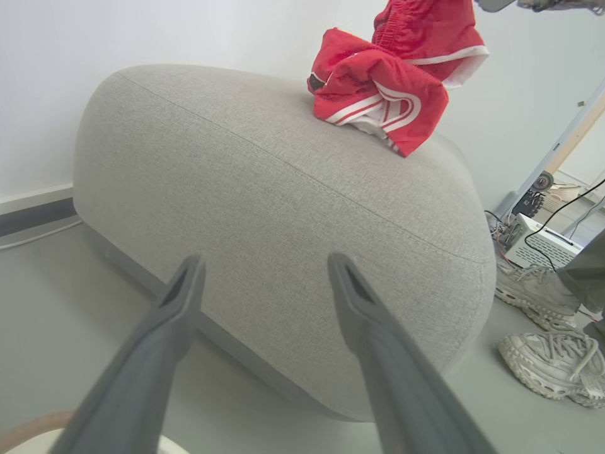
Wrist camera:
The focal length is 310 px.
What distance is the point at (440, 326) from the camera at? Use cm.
29.0 cm, roughly.
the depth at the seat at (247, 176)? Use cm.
Approximately 31.3 cm.
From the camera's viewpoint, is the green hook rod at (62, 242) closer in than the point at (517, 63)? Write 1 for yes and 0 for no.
There isn't a green hook rod in this view.
